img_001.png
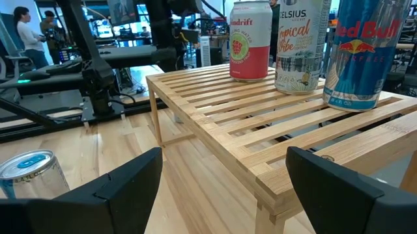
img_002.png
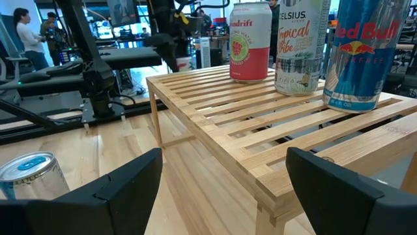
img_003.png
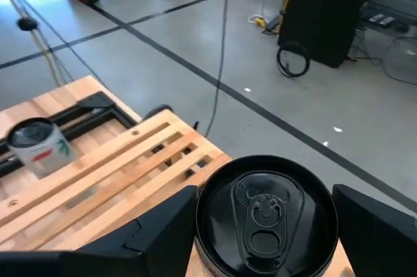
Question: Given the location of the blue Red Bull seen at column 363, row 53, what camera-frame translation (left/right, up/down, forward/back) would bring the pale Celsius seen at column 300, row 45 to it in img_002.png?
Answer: Right by 35 millimetres; down by 27 millimetres; back by 56 millimetres.

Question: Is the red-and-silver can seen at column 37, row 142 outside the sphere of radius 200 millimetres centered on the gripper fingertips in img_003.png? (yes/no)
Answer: Yes.

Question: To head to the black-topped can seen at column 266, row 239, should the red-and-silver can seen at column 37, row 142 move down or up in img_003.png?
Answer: Down.

